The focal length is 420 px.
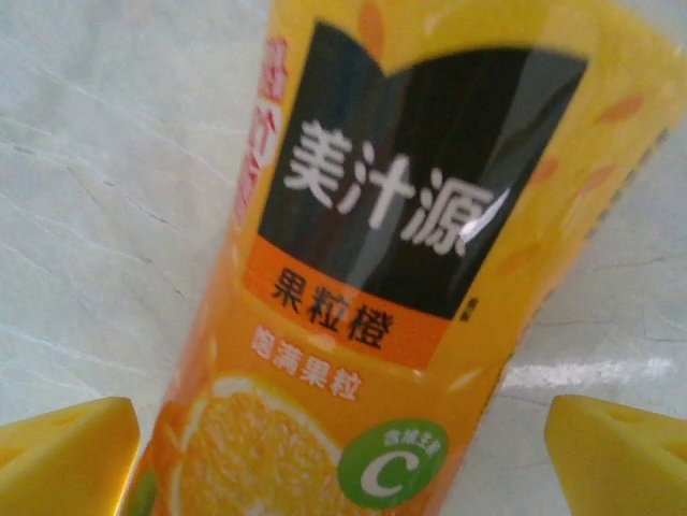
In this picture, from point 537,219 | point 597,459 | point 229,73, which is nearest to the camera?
point 537,219

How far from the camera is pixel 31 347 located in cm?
12.5

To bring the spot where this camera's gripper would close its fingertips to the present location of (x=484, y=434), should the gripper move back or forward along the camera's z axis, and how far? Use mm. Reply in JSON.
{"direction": "forward", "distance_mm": 29}

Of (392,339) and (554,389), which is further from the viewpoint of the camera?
(554,389)

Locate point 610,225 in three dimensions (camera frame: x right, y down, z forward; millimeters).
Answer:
(68, -8, 104)

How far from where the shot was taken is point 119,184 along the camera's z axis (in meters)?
0.11

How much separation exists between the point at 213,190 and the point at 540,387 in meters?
0.10

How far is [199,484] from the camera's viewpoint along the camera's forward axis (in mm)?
64

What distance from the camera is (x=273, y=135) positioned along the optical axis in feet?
0.18

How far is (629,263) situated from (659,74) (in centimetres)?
7.8

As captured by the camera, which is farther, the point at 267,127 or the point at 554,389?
the point at 554,389

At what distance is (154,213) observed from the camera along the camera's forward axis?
11.2 centimetres

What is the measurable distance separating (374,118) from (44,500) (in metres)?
0.07

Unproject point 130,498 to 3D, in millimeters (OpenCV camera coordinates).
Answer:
(-39, 45, 78)

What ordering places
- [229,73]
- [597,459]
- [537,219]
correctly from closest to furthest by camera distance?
[537,219]
[597,459]
[229,73]

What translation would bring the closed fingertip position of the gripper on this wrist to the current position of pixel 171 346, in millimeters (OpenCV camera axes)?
(-49, -10, 29)

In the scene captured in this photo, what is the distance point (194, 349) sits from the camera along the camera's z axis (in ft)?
0.23

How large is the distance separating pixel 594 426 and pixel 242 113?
0.10 m

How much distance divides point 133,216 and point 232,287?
0.07 meters

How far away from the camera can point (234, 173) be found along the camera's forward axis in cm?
10.7

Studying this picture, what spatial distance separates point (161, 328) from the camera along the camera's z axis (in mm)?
120

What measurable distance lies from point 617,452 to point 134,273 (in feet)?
0.38

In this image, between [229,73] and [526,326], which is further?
[229,73]

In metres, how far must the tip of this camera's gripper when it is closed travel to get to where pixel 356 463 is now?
0.04

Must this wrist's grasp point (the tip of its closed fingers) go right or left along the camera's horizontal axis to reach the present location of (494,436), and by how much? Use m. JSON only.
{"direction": "right", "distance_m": 0.045}

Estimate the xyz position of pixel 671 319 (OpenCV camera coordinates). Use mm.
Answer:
(88, 16, 109)

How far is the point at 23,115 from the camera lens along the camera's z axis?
0.11 m
